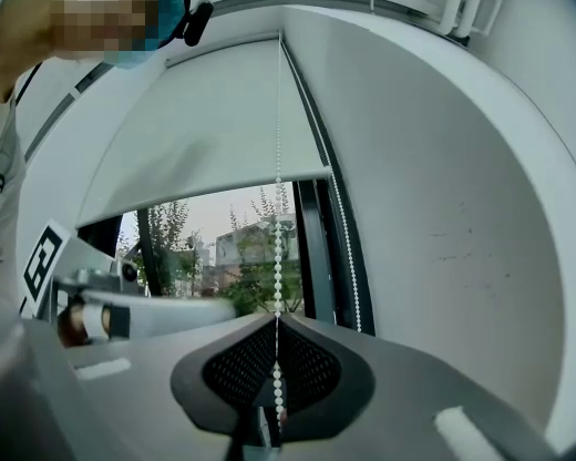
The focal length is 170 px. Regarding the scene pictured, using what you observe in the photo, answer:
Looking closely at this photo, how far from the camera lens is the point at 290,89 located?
39.0cm

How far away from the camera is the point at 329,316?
252mm

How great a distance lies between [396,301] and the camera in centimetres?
16.2

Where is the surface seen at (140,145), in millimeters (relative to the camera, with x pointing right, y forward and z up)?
(-422, 355, 249)

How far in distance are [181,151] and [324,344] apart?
0.43 m

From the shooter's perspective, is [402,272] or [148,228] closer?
[402,272]

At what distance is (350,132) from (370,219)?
13.6cm

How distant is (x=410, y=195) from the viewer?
0.420 feet

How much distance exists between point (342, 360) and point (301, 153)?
0.31 m

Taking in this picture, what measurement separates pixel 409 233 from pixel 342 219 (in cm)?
13.4

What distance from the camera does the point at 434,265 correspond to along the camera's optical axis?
105 millimetres

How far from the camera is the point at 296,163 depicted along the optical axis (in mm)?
290

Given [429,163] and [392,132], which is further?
[392,132]

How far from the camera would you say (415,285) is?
12.9cm

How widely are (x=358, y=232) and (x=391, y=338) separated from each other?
0.16 m

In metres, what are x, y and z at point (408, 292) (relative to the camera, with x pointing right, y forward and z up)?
(0.119, 0.141, -0.060)

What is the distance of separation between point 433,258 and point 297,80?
568 millimetres

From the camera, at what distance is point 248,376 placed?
67mm

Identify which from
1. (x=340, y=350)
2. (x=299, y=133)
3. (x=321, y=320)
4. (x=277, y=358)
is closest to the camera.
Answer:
(x=340, y=350)

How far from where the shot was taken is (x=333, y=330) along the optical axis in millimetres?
80

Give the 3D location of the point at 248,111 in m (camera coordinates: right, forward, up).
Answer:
(-0.094, 0.358, 0.294)

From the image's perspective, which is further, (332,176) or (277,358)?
(332,176)

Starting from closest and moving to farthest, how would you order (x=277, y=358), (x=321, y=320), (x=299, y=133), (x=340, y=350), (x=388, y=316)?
1. (x=340, y=350)
2. (x=277, y=358)
3. (x=388, y=316)
4. (x=321, y=320)
5. (x=299, y=133)
